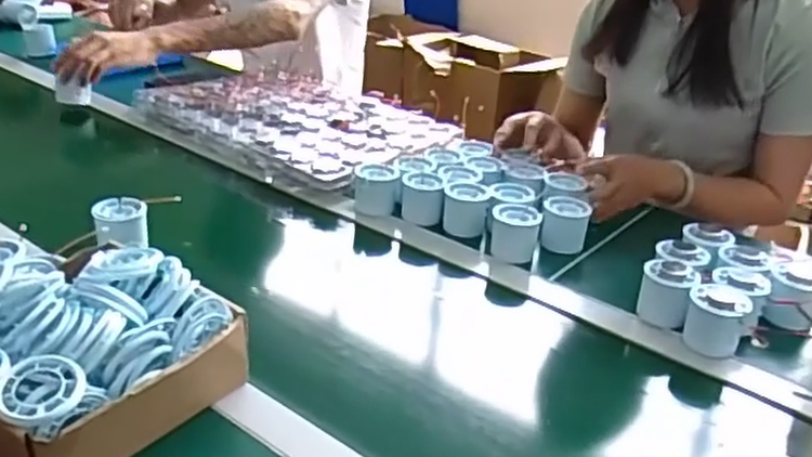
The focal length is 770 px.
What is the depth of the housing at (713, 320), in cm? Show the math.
Opposite edges: (716, 284), (716, 358)
Actual size ≈ 7.2 cm
Apparent size = 358 - 284 = 74 px
Distance from the camera = focal length * actual size / apparent size = 770 * 7.2 / 74 = 74.9 cm
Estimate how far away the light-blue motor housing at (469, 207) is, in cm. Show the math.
Opposite edges: (466, 182), (466, 238)
Actual size ≈ 7.0 cm
Apparent size = 238 - 182 = 56 px
Distance from the camera = focal length * actual size / apparent size = 770 * 7.0 / 56 = 96.2 cm
